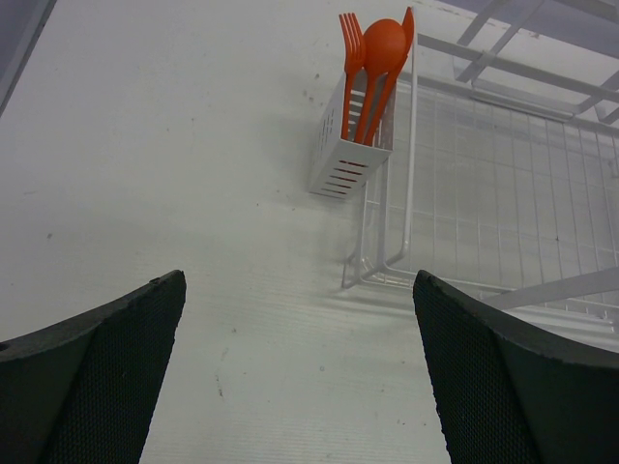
Counting only the direction the gripper points, the cutlery holder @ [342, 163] is ahead of the jaw tips by two hundred millimetres.
Measured left/right from the fingertips, the cutlery holder sits thirty-five millimetres to the right.
